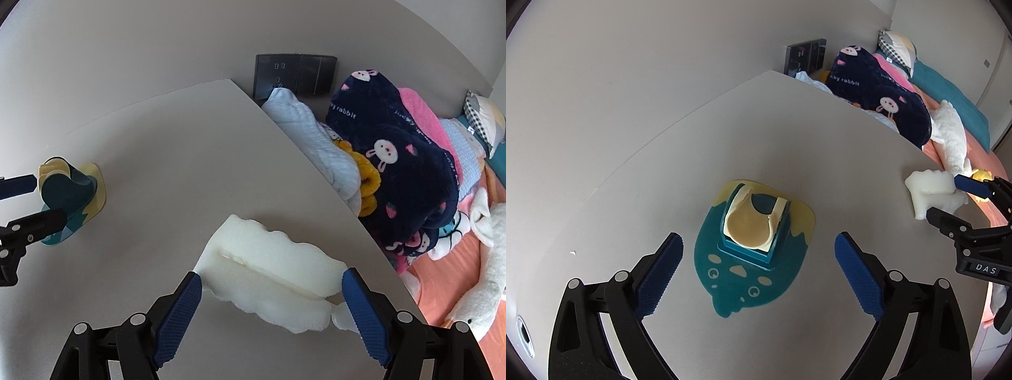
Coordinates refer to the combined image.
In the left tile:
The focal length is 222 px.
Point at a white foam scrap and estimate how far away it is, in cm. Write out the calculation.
Position in the image: (272, 273)
Opposite edges: (265, 321), (298, 242)
Span in pixels = √((298 − 265)² + (321 − 242)²) = 86 px
Physical span ≈ 4.8 cm
Depth = focal length × physical span / span in pixels = 222 × 4.8 / 86 = 12.4 cm
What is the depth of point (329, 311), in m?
0.108
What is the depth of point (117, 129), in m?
0.209
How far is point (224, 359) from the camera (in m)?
0.110
